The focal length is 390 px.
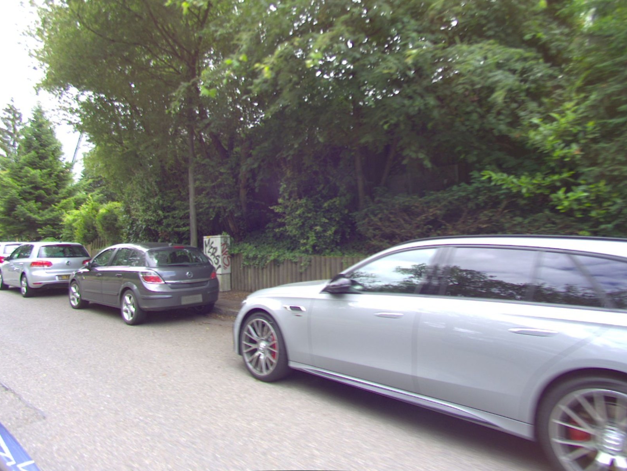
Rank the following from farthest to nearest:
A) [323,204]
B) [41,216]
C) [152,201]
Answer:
[41,216] → [152,201] → [323,204]

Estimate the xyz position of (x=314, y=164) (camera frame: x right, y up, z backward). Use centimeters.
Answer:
(2, 161, -914)

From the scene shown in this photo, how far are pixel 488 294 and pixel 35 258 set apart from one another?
435 inches

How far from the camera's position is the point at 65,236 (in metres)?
22.5

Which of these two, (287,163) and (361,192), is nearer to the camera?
(361,192)

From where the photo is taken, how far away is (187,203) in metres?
11.8

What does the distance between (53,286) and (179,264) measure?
5.64m

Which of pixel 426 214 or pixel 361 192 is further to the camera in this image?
pixel 361 192

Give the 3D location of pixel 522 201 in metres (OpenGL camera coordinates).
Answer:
(3.26, 0.51, -6.17)

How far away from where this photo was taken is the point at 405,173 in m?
9.69

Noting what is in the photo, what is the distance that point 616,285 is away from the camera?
231 centimetres

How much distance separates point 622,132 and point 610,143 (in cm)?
59

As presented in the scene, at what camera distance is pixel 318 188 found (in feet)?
29.8

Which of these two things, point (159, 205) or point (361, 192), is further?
point (159, 205)

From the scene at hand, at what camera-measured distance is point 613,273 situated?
241cm

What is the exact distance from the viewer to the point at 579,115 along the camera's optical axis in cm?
531

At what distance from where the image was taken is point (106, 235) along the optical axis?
15.1 meters

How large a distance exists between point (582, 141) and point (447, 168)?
15.5 ft

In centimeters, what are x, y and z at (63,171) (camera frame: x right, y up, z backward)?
(-1574, 392, -2420)

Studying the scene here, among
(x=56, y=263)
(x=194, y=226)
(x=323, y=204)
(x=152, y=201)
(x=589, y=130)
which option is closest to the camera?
(x=589, y=130)

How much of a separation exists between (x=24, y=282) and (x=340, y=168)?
8905mm

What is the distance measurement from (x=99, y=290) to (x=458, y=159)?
7.71 metres

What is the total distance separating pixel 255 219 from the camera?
13340 millimetres
